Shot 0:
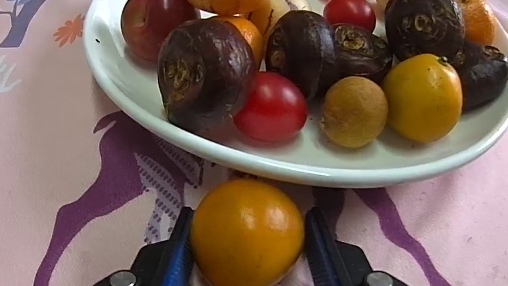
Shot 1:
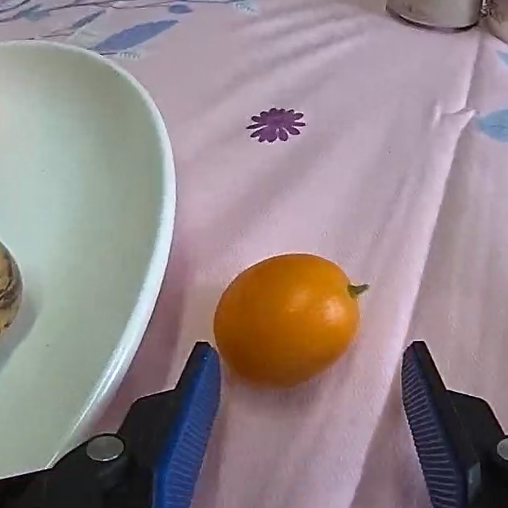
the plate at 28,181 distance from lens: 183mm
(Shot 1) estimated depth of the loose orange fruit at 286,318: 123mm
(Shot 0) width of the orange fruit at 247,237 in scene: 35mm
